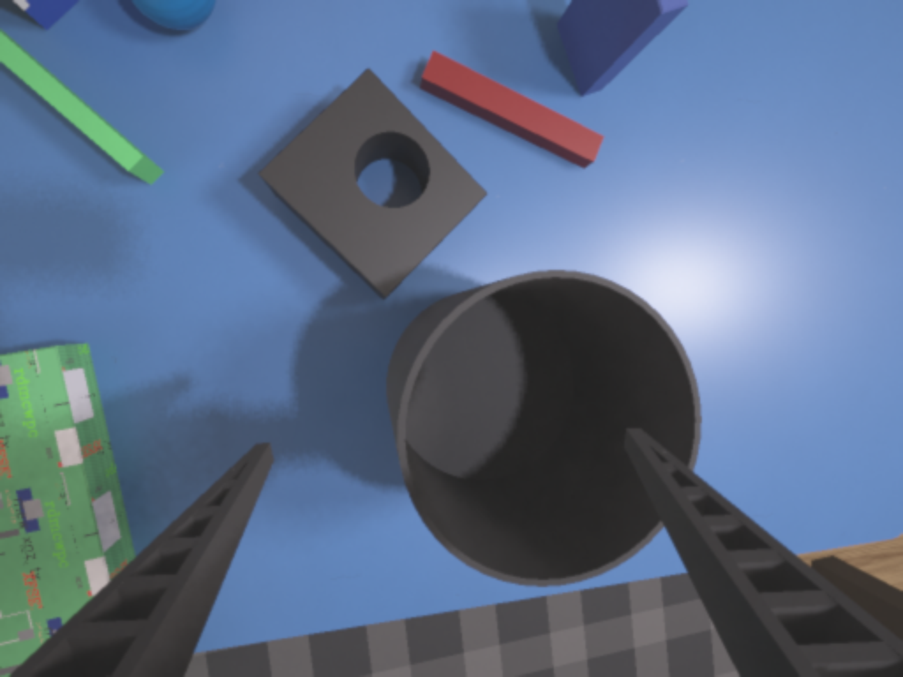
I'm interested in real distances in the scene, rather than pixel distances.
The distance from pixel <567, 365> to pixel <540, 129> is 13.2 cm.
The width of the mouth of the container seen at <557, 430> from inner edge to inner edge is 10.5 cm.
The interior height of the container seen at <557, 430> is 10.6 cm.
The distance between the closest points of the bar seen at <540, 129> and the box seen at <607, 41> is 2.1 cm.
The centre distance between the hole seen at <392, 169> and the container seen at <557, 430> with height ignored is 12.0 cm.
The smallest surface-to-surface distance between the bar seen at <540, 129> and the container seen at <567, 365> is 8.5 cm.
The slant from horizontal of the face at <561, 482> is 90 degrees.
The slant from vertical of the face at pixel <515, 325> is 90 degrees.
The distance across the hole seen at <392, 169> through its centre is 3.5 cm.
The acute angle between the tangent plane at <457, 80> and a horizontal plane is 0 degrees.
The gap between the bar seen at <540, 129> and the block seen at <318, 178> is 2.7 cm.
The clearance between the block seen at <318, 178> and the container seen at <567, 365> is 1.9 cm.
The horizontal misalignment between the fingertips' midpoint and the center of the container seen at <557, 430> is 4.1 cm.
